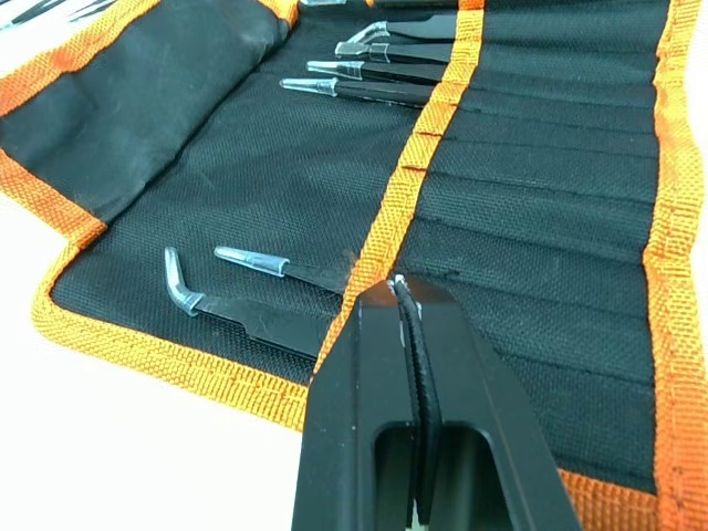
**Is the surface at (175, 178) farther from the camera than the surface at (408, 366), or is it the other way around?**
the surface at (175, 178)

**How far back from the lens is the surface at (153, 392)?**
~0.104 metres

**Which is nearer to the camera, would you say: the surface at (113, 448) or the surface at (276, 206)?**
the surface at (113, 448)

